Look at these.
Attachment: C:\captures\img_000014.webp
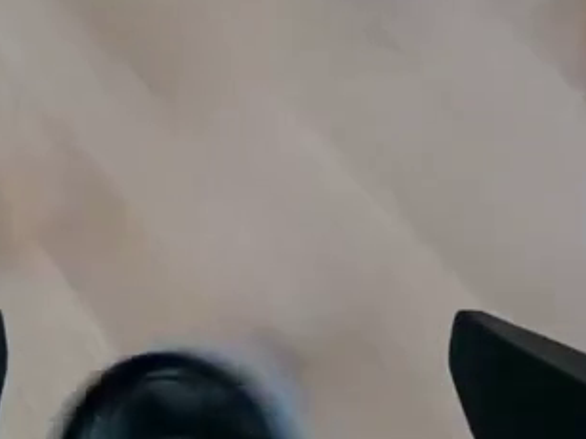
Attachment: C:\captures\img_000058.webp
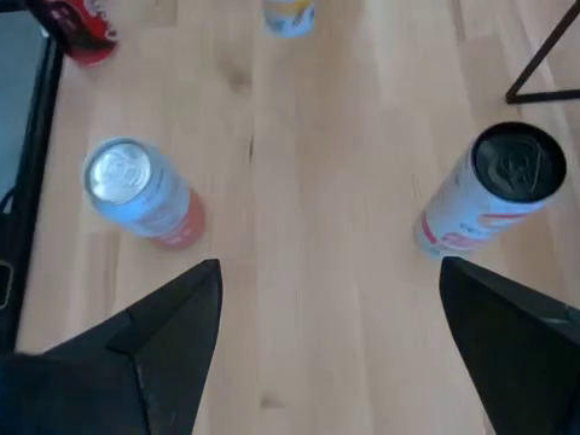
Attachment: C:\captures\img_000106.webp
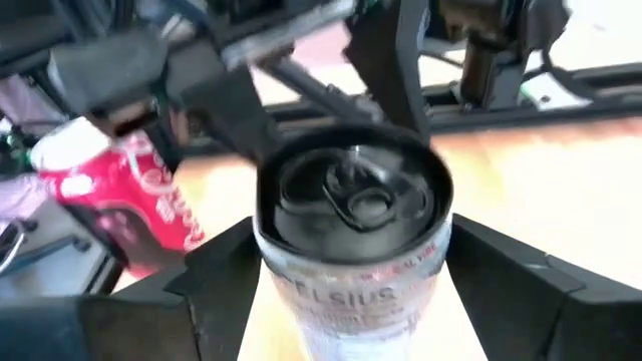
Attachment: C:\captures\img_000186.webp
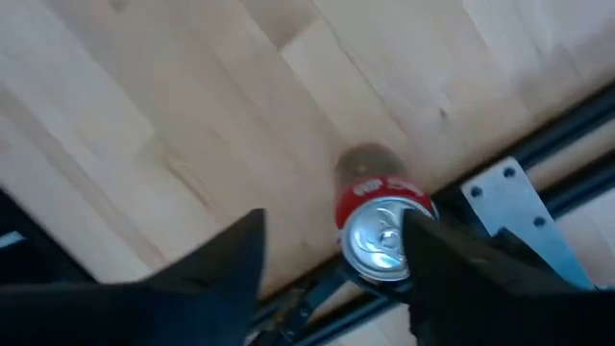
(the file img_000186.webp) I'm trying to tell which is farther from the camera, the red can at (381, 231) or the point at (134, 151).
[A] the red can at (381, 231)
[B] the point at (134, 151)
[B] the point at (134, 151)
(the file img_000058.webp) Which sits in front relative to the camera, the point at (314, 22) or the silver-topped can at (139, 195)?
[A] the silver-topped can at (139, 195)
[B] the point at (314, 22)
[A] the silver-topped can at (139, 195)
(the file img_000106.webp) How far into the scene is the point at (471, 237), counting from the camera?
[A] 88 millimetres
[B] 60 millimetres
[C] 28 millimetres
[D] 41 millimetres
[A] 88 millimetres
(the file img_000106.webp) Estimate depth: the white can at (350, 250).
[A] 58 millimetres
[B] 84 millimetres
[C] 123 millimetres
[B] 84 millimetres
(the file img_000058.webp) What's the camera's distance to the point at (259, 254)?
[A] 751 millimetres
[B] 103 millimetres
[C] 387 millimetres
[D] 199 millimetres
[C] 387 millimetres
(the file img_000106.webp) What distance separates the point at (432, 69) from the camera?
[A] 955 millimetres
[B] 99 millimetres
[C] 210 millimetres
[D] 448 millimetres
[D] 448 millimetres
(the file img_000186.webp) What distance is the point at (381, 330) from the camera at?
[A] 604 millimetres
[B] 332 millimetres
[B] 332 millimetres
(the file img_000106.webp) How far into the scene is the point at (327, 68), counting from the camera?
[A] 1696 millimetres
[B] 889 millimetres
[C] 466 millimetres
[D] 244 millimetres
[C] 466 millimetres
